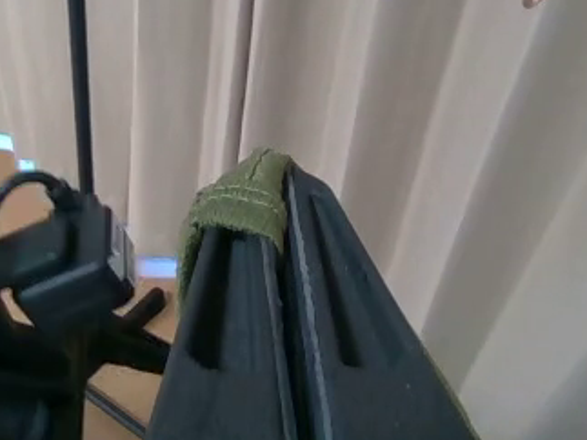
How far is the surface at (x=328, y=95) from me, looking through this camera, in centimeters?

It's 88.2 centimeters away.

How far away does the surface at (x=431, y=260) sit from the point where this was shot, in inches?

37.8 inches.

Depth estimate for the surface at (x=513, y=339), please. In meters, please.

Roughly 0.944 meters.

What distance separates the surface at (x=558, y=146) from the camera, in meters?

Somewhere near 0.751 meters.

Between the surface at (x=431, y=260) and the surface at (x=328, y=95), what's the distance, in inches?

Close to 12.1 inches.

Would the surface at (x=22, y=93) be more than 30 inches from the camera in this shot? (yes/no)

yes

